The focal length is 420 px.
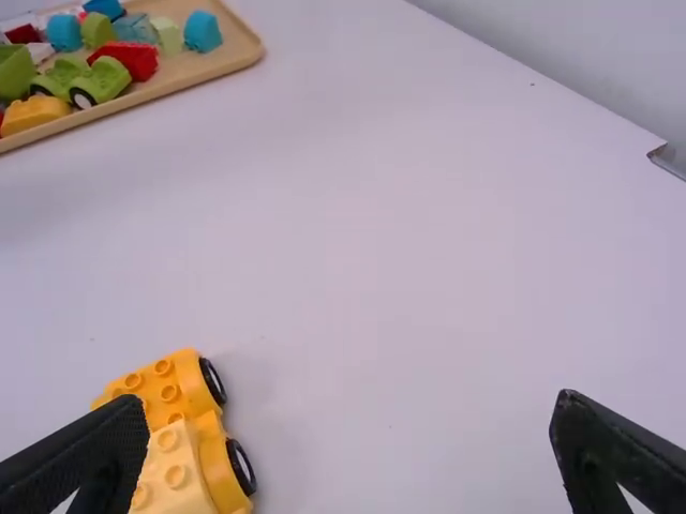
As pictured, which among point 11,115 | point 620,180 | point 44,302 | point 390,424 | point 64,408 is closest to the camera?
point 390,424

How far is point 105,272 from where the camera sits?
295 millimetres

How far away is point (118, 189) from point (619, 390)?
0.38 m

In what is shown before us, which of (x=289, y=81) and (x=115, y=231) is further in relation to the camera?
(x=289, y=81)

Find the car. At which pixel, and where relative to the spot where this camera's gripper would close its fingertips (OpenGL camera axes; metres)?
(220,471), offset (-0.054, -0.055, -0.083)

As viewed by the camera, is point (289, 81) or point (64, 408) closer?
point (64, 408)

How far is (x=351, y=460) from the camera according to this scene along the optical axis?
0.21m

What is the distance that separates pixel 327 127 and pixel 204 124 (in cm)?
12.0

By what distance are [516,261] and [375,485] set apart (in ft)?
0.53

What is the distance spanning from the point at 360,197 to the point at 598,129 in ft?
0.69

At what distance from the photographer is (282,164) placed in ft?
1.15

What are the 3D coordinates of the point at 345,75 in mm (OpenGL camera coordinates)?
(1, 193, -432)

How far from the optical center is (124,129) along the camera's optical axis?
1.334ft

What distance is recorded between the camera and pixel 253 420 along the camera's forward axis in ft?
0.73

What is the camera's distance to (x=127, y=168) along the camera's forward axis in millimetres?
367

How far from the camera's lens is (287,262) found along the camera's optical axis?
0.29m

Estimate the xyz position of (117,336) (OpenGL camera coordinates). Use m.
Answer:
(-0.142, -0.047, -0.262)

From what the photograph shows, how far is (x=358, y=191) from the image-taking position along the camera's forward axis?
32.4 centimetres
